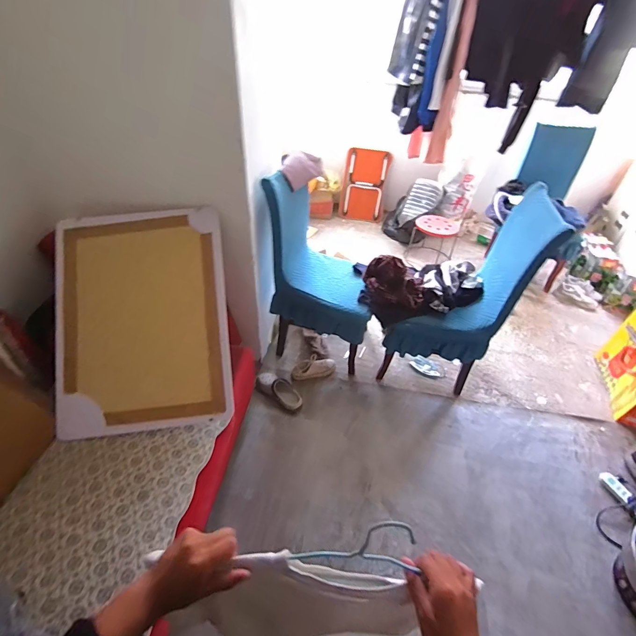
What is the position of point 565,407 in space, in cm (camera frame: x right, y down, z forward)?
(131.3, 47.6, 187.7)

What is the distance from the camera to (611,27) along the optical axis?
5.353 feet

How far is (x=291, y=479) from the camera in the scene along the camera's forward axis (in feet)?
4.941

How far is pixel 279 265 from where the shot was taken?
5.352 ft

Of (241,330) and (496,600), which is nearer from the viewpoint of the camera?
(496,600)

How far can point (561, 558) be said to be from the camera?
1.343 metres

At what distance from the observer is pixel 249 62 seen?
206.3 centimetres

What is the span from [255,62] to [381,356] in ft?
6.121

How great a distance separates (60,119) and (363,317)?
1266mm

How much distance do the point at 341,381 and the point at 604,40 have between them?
206.8cm

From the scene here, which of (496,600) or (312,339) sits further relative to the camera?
(312,339)

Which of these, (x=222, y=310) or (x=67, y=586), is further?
(x=222, y=310)

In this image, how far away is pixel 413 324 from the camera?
1.642m

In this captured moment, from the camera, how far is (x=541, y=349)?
2110 mm

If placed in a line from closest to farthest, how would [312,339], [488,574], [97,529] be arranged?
[97,529], [488,574], [312,339]

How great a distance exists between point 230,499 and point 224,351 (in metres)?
0.633

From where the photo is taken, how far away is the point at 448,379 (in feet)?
6.244

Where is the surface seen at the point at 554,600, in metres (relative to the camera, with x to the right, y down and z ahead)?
(0.815, 0.973, 1.219)

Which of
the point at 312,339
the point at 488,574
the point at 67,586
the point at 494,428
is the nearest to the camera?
the point at 67,586

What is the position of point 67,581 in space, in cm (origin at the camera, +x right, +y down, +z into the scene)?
(-62.1, 65.1, 87.4)

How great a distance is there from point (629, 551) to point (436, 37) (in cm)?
222.9

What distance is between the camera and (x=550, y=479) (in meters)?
1.603

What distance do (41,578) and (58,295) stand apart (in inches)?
32.94
